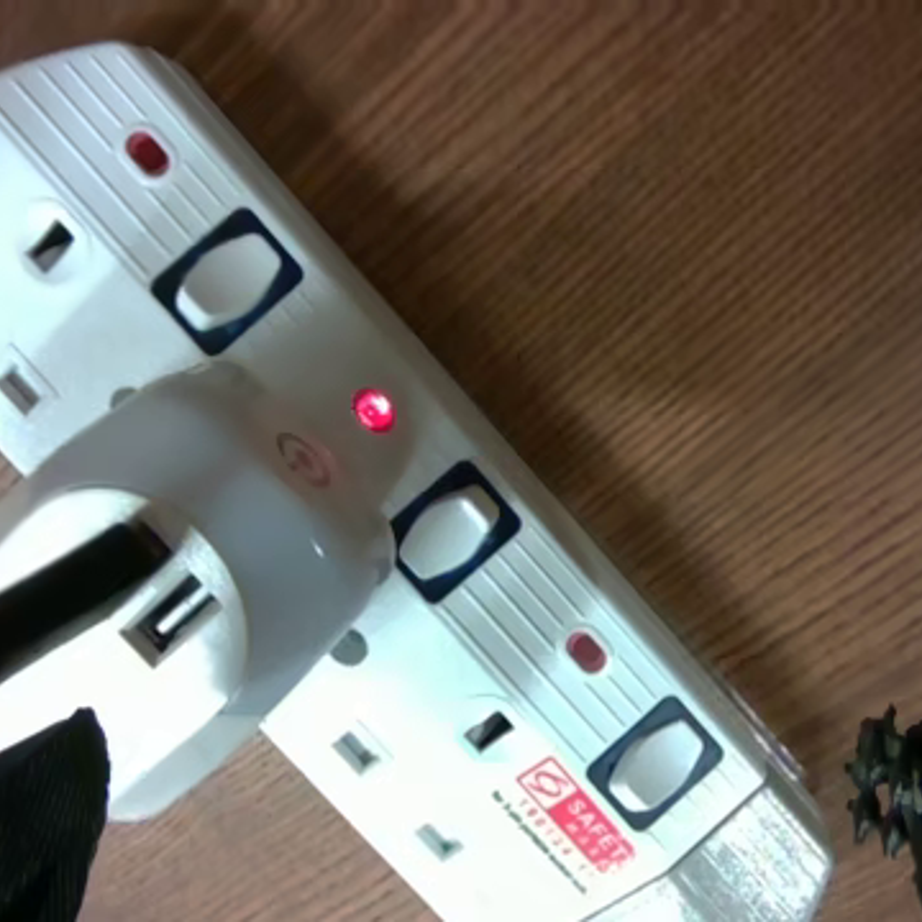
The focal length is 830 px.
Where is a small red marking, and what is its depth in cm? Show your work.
Pixel: (580, 818)
Opposite edges: (532, 766), (621, 865)
Apparent size = sqrt((621 - 532)**2 + (865 - 766)**2) = 133 px
True size ~ 2.4 cm
Distance = focal length * true size / apparent size = 830 * 2.4 / 133 = 15.0 cm
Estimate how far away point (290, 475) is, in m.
0.11
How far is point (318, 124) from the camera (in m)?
0.15
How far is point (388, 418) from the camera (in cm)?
13.7
